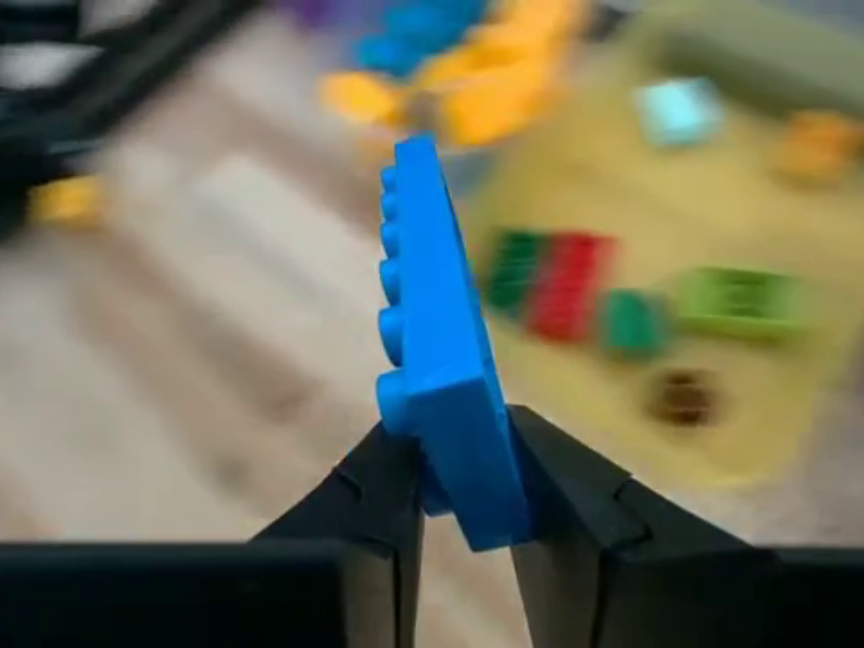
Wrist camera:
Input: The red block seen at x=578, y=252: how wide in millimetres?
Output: 34 mm
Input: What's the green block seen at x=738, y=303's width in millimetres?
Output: 36 mm
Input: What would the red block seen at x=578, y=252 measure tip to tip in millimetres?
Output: 66 mm
